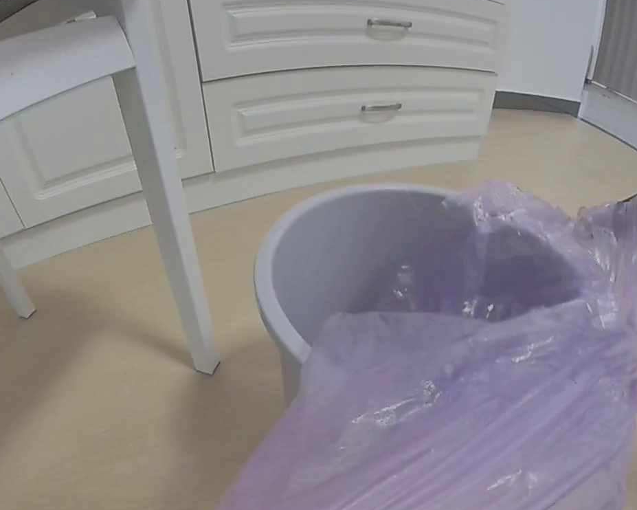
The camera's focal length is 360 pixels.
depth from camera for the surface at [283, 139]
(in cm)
about 77 centimetres

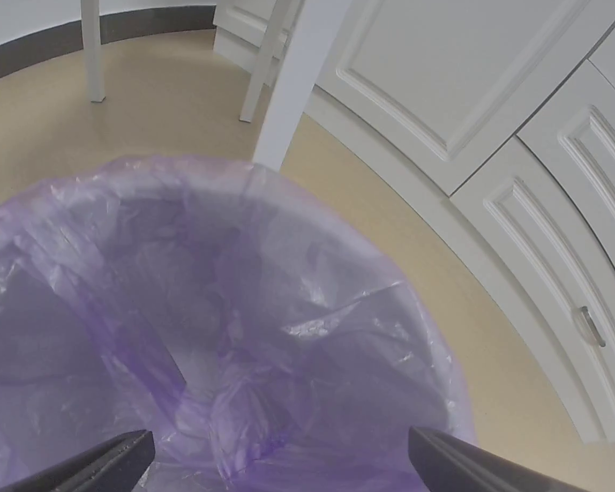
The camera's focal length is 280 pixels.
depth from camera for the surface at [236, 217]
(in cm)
about 13 centimetres

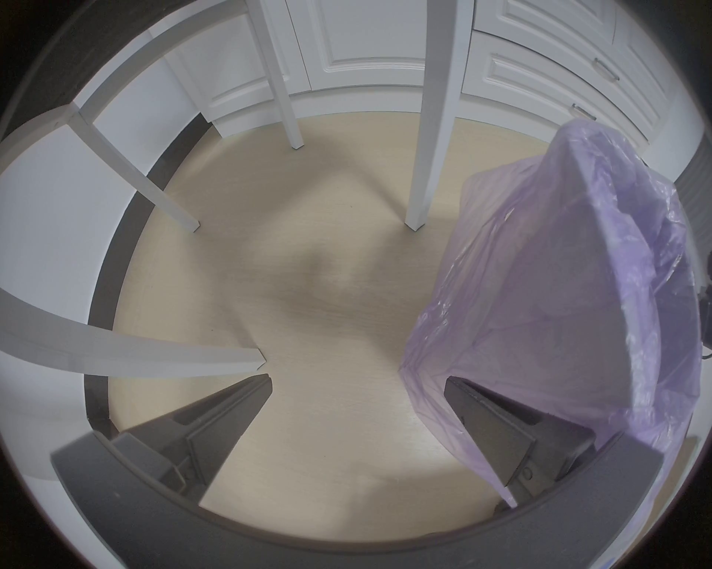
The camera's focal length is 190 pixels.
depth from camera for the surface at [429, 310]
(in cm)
about 26 centimetres

